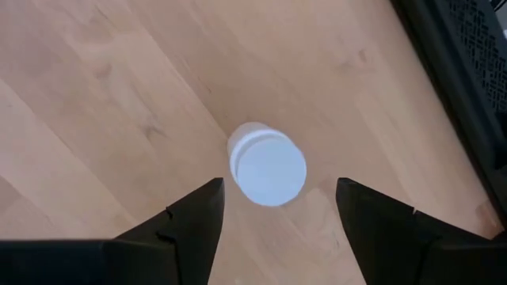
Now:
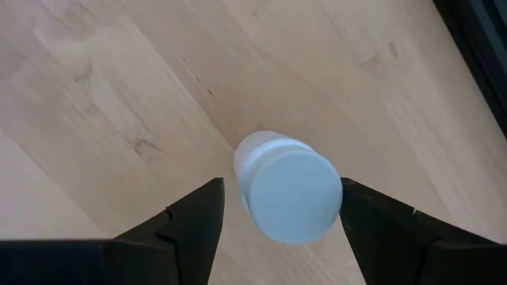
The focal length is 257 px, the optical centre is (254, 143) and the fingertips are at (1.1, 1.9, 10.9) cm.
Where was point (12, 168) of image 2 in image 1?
[46, 148]
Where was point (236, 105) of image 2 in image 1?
[230, 100]
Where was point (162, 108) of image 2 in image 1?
[168, 101]
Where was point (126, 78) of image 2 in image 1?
[138, 76]
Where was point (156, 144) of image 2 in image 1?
[163, 131]
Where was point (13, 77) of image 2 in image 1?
[47, 73]
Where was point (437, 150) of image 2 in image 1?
[399, 141]
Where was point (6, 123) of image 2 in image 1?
[42, 111]
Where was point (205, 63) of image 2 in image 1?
[204, 64]
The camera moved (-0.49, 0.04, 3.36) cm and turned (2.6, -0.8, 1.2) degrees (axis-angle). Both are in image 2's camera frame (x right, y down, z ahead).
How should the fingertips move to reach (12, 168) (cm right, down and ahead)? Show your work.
Match in image 1: (46, 148)
Lens distortion: small
Corrected for the turn = (46, 148) rotated by (-2.6, 0.8, -1.2) degrees = (52, 164)
Disparity in x = 52 − 12 = 40 px
Pixels from centre = 52 − 254 = -202 px
Depth = (focal length × move right − pixels from centre × move ahead) ÷ disparity = (257 × (-0.49) − (-202) × 3.36) ÷ 40 = (-125.93 − (-678.72)) ÷ 40 = 552.79 ÷ 40 = 13.8 cm
Right of the camera ≈ -13.2 cm
Down from the camera ≈ 1.4 cm
Offset = (right, down, depth) − fingertips = (-13.2, 1.4, 13.8) − (1.1, 1.9, 10.9) = (-14.3, -0.5, 2.9) cm
Between the fingers? no
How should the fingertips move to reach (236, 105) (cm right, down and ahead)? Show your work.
Match in image 1: (230, 100)
Lens distortion: small
Corrected for the turn = (230, 100) rotated by (-2.6, 0.8, -1.2) degrees = (233, 112)
Disparity in y = 112 − 105 = 7 px, too small to triangulate
Depth ≈ 15.6 cm
Right of the camera = (x − centre x) × depth ÷ focal length = (236 − 254) × 15.6 ÷ 257 = -1.1 cm
Down from the camera = (y − centre y) × depth ÷ focal length = (105 − 143) × 15.6 ÷ 257 = -2.3 cm
Offset = (right, down, depth) − fingertips = (-1.1, -2.3, 15.6) − (1.1, 1.9, 10.9) = (-2.2, -4.2, 4.7) cm
Between the fingers? no
